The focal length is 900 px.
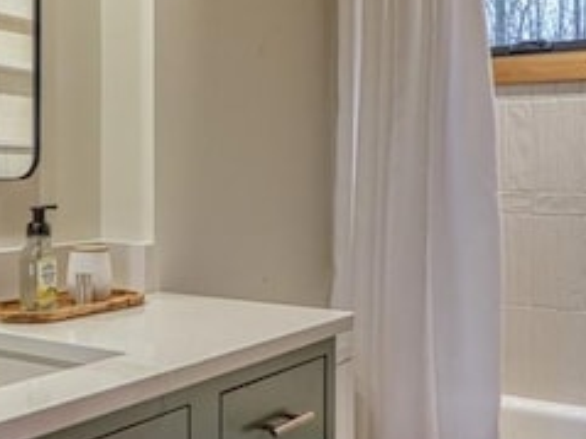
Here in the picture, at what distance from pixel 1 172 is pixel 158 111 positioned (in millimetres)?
350

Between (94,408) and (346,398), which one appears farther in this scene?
(346,398)

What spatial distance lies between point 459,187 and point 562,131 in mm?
885

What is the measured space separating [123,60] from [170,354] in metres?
0.78

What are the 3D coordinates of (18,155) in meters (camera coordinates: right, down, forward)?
(-0.51, -0.12, 1.63)

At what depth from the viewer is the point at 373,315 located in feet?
7.98

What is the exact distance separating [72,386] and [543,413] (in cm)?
229

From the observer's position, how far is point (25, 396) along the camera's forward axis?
99 centimetres

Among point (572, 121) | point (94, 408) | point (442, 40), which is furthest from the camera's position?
point (572, 121)

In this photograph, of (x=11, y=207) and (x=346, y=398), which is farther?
(x=346, y=398)

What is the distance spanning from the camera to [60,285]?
1.67 meters

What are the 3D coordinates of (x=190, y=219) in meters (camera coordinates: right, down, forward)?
(-0.22, 0.00, 1.90)

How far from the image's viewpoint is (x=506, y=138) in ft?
10.4

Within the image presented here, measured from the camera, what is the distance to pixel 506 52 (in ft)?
10.4

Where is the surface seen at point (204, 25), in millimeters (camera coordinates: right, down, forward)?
(-194, -423, 1950)

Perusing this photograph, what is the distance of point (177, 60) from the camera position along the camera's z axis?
185cm

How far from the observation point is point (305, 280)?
2398 mm

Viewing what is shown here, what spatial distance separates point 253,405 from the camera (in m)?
1.36

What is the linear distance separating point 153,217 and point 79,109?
26cm

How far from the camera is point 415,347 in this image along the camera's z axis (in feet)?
7.90

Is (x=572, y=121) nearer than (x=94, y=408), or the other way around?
(x=94, y=408)

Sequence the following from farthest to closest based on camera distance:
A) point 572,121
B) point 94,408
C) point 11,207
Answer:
point 572,121 → point 11,207 → point 94,408

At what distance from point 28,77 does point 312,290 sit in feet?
3.50
